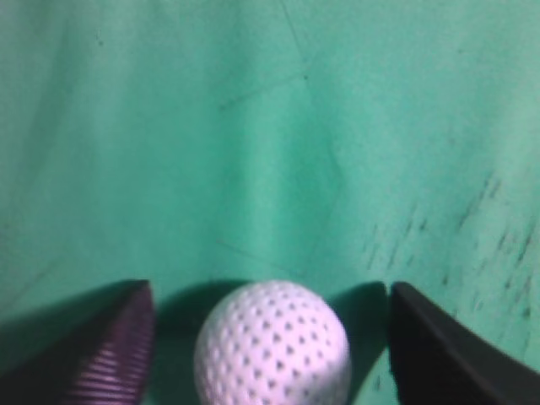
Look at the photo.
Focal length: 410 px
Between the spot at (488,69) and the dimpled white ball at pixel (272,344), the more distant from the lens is the spot at (488,69).
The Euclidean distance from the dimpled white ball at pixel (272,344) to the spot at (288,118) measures 6.9 centimeters.
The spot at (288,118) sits 13.2 centimeters from the camera.
